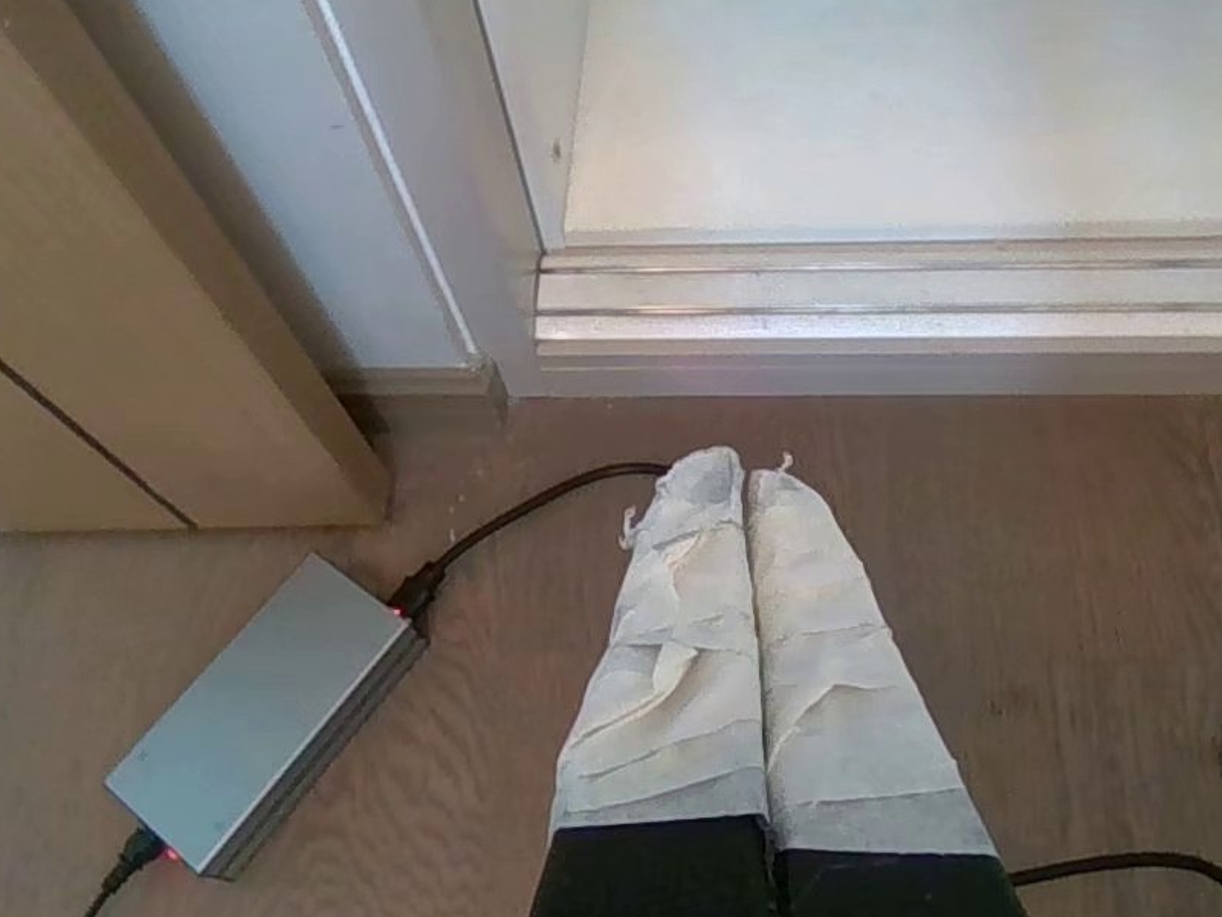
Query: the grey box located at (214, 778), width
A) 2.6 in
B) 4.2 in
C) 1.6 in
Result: B
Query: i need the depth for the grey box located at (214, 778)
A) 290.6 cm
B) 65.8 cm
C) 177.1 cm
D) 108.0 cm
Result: B
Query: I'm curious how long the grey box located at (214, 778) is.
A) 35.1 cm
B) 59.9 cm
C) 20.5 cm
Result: C
